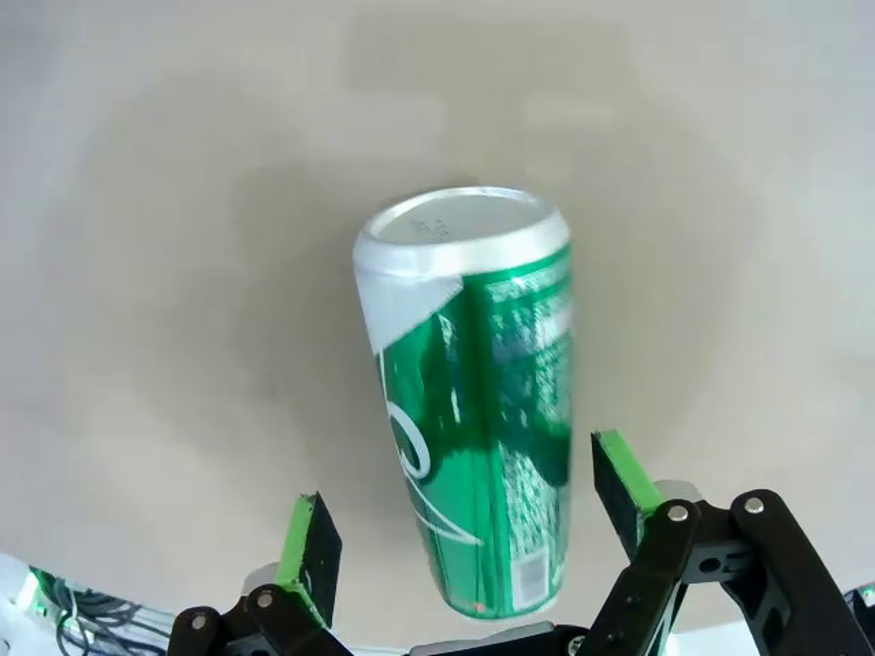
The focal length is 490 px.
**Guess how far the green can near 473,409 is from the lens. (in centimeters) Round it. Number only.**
11

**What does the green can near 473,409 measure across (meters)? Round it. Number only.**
0.05

